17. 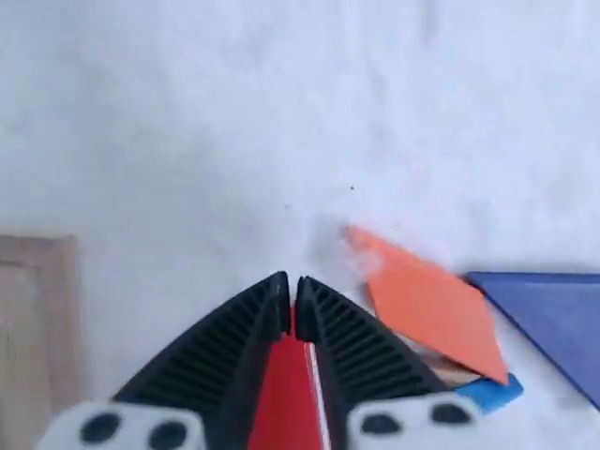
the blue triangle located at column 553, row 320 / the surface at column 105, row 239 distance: 15.2 cm
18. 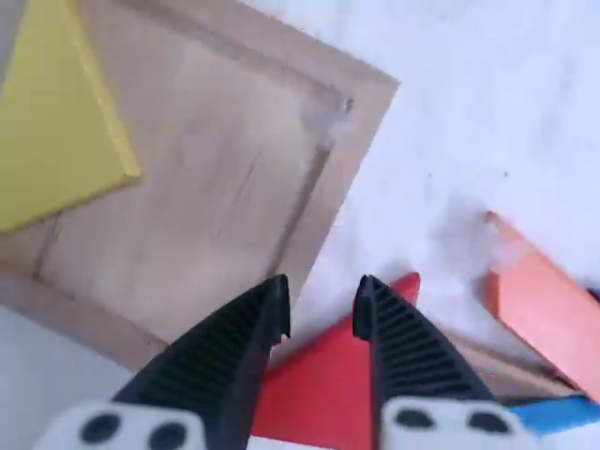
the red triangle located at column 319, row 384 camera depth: 14.8 cm
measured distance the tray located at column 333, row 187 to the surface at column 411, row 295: 4.4 cm
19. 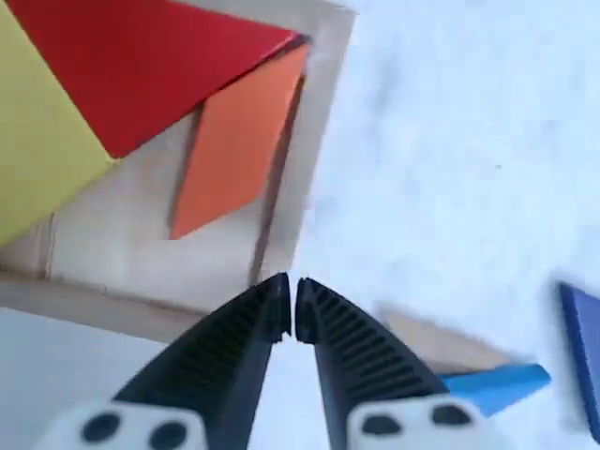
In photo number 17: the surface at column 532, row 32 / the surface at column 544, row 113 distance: 2.4 cm
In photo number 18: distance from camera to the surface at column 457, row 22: 12.6 cm
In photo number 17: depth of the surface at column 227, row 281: 14.9 cm
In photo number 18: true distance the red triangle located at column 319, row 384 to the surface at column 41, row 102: 13.0 cm
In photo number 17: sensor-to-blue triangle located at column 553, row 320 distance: 13.6 cm
